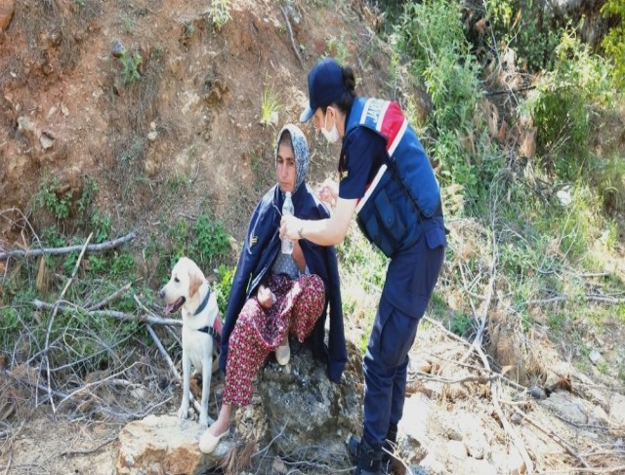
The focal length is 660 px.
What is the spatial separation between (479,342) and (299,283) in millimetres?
2321

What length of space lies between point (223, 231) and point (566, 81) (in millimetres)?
4699

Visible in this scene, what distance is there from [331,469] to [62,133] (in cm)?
343

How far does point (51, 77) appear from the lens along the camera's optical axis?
5426 millimetres

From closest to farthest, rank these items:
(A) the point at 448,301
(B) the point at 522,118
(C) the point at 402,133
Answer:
(C) the point at 402,133, (A) the point at 448,301, (B) the point at 522,118

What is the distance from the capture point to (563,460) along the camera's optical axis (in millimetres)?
4582

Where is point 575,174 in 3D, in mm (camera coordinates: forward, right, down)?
(7750, 3110, -750)

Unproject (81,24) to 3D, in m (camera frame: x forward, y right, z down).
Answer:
(5.55, -1.95, -1.80)

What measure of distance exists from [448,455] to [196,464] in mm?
1689

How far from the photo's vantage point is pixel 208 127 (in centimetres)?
586

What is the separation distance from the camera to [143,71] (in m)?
5.67

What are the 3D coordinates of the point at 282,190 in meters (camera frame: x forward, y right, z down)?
(3.91, -0.18, -0.28)

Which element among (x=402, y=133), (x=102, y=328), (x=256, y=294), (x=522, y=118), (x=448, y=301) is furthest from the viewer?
(x=522, y=118)

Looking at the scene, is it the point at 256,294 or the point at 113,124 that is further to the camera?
the point at 113,124

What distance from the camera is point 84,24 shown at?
557 cm

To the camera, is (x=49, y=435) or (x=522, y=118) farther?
(x=522, y=118)

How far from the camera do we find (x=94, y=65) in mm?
5539

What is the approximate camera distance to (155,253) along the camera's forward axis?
209 inches

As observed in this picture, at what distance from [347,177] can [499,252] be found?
3.65 meters

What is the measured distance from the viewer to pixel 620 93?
826 centimetres

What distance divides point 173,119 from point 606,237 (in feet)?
15.9

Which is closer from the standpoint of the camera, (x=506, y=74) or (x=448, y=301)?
(x=448, y=301)

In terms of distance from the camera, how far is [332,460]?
401 cm
